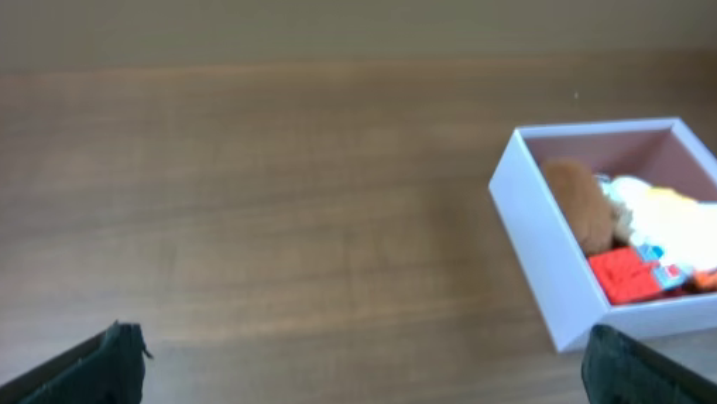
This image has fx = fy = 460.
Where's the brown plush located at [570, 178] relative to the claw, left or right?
Right
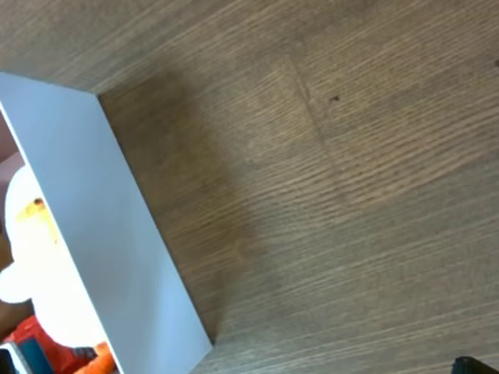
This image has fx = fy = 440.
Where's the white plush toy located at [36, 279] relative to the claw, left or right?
Left
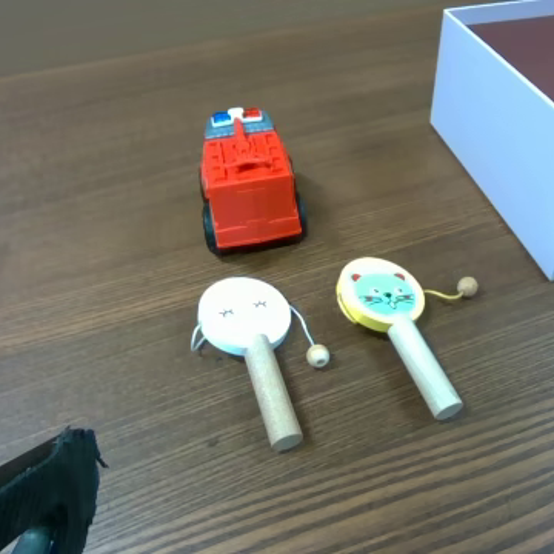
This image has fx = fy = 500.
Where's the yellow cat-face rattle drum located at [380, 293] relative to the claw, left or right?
Right
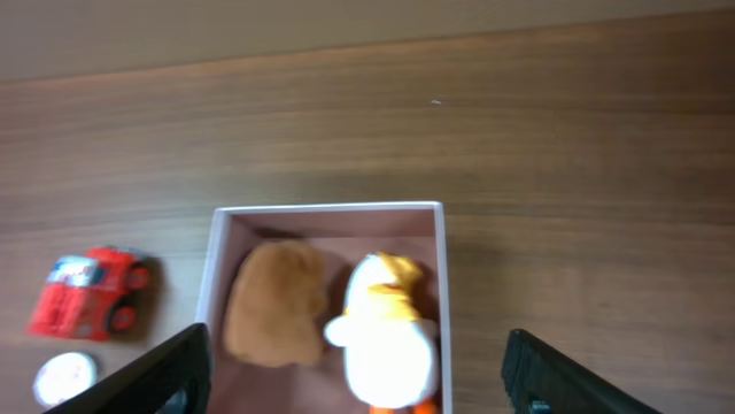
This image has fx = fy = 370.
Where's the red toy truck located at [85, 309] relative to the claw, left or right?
Left
